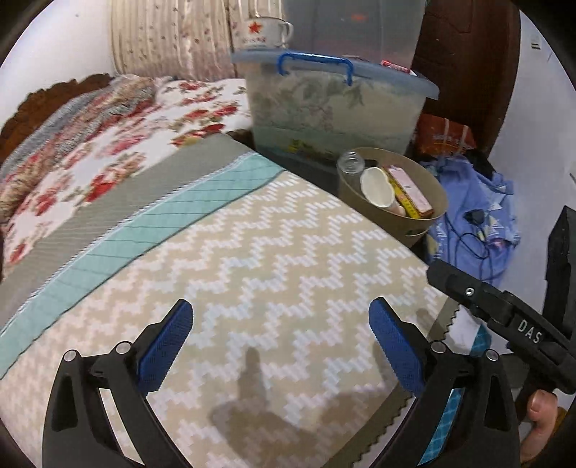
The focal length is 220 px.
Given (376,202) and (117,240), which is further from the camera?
(376,202)

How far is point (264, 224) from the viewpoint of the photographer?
257 mm

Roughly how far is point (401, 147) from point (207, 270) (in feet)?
1.492

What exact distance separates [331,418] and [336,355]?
0.177 feet

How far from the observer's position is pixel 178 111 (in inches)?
31.52

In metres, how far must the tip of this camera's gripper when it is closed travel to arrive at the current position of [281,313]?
0.061

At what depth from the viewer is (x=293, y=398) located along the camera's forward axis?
0.452ft

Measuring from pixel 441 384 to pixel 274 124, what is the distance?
565mm

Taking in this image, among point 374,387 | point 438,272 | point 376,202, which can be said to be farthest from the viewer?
point 376,202

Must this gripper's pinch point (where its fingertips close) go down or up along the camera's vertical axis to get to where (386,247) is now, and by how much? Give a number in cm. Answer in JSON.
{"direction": "up", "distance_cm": 2.9}

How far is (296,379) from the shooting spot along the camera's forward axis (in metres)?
0.148

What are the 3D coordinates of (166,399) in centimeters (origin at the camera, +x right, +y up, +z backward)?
(-9.4, -12.7, -12.7)

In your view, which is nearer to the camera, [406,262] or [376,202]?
[406,262]

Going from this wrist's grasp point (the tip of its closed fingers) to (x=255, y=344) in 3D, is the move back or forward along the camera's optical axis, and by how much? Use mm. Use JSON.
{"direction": "forward", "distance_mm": 36}

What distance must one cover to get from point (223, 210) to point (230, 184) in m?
0.060

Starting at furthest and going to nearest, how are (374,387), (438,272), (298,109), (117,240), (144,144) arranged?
1. (144,144)
2. (298,109)
3. (117,240)
4. (374,387)
5. (438,272)

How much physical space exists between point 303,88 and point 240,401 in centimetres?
51.6

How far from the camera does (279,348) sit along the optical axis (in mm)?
165

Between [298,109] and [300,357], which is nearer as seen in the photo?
[300,357]

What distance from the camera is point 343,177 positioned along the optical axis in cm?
33.4

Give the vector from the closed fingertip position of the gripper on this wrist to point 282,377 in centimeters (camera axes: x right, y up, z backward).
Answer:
(0.0, -7.0, -1.9)

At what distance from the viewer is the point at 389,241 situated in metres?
0.232

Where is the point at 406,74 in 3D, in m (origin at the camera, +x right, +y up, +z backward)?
(0.220, 0.299, -0.260)

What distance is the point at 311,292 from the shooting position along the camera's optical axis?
0.655ft

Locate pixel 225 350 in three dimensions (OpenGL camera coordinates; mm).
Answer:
(-46, -89, -162)

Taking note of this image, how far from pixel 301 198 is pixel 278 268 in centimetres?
11.2

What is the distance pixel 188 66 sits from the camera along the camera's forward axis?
1.051 meters
